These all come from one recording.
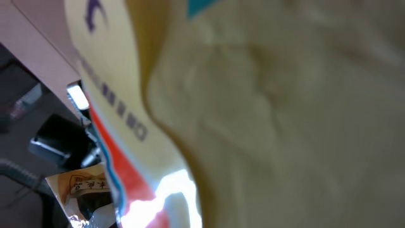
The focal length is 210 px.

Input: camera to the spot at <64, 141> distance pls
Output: Looks like 32.7 cm.
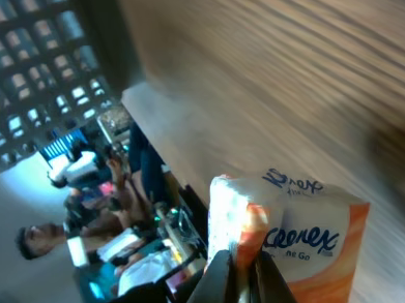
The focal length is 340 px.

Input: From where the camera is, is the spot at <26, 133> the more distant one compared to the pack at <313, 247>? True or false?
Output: true
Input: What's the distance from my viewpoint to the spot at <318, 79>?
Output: Looks like 11.7 cm.
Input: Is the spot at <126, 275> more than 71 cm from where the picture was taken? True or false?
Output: false
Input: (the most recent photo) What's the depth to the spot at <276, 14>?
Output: Estimated at 12.2 cm.
